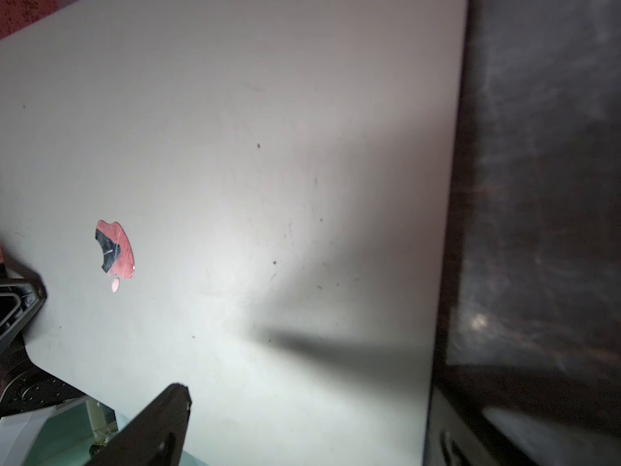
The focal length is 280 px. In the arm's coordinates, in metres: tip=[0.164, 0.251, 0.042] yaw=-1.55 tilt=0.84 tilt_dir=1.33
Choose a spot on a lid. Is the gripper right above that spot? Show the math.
Lid: at (233, 192)
Going straight down, the gripper lands at: (328, 379)
Gap right in the picture ≈ -0.034 m
Gap up in the picture ≈ 0.064 m
Picture right, in the arm's axes = (cos(yaw), sin(yaw)) = (cos(-1.55), sin(-1.55)) = (0.021, -1.000)
Picture up, in the arm's axes = (-sin(yaw), cos(yaw)) = (1.000, 0.021)
Move = gap right × picture right + gap up × picture up = -0.034 × (0.021, -1.000) + 0.064 × (1.000, 0.021) = (0.063, 0.035) m
Goal = tip + move = (0.164, 0.251) + (0.063, 0.035) = (0.227, 0.286) m
Length of the move = √(0.063² + 0.035²) = 0.072 m
Lined up (within 0.02 m)? 0.072 ≥ 0.02, so no
